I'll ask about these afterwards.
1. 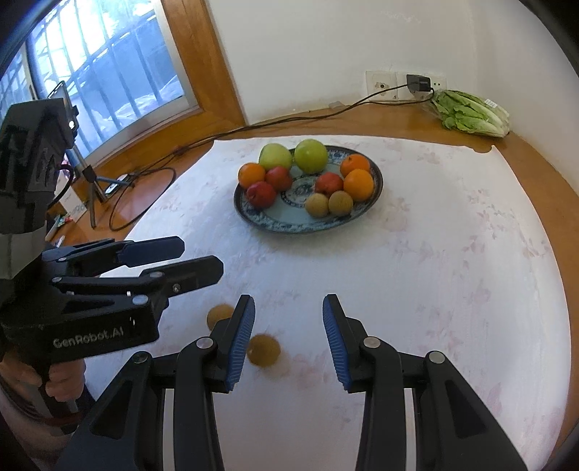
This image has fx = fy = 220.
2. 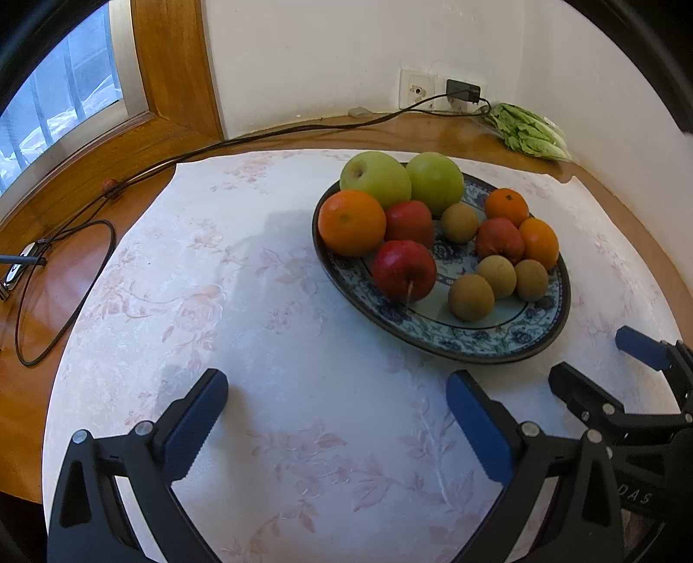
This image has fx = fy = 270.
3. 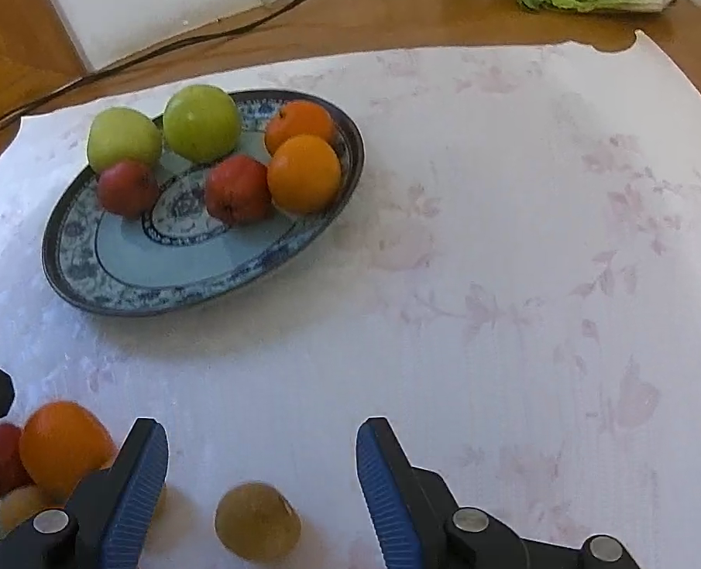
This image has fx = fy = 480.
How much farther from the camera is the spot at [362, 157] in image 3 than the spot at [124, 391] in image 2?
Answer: 0.112m
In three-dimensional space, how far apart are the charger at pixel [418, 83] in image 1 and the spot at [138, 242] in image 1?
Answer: 0.627m
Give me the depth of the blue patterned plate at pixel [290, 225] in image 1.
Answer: 0.227m
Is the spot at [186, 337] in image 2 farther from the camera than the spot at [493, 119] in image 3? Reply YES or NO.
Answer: NO
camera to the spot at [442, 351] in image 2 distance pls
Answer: 0.101m
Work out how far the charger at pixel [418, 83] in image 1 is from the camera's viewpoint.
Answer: 0.374m
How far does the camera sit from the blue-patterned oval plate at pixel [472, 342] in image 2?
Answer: 0.112m
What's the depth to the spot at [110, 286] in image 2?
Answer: 0.149m
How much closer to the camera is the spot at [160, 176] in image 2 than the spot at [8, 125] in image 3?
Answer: 0.143m
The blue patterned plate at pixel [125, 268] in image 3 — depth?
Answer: 0.214m
